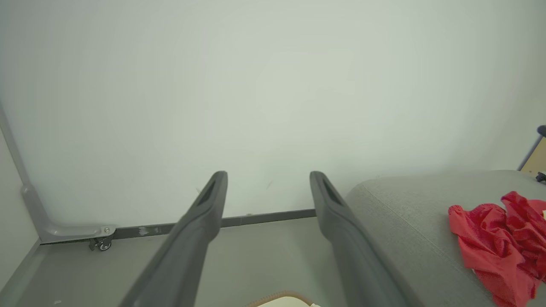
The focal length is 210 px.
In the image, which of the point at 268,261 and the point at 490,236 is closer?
the point at 490,236

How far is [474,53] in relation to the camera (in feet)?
2.735

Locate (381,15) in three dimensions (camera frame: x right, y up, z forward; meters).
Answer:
(0.361, 0.496, 0.667)

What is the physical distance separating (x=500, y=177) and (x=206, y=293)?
1.152 meters

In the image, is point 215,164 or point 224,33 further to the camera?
point 215,164

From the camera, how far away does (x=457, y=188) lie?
2.097 feet

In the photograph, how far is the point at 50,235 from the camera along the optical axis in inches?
24.67

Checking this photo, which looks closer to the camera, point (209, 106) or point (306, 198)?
point (209, 106)

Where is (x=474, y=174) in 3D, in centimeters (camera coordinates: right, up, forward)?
(76.6, -4.2, 75.4)

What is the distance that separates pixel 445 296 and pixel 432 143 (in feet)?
2.836

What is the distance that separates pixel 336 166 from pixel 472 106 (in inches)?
30.40

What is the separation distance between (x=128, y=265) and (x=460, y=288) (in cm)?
91.9

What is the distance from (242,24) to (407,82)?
677mm

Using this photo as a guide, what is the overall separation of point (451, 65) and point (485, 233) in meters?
0.761

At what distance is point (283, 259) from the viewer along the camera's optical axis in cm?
79.8

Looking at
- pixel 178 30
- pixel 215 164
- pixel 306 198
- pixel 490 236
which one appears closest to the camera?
pixel 490 236

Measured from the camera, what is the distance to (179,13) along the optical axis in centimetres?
53.5

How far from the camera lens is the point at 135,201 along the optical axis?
731mm

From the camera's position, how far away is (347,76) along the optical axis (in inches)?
29.24

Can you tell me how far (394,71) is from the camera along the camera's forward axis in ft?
2.551

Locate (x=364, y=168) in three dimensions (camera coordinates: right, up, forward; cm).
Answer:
(43.5, -2.5, 99.0)

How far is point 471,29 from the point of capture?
77.7 centimetres

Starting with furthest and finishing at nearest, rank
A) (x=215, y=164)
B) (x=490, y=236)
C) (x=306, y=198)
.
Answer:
(x=306, y=198), (x=215, y=164), (x=490, y=236)
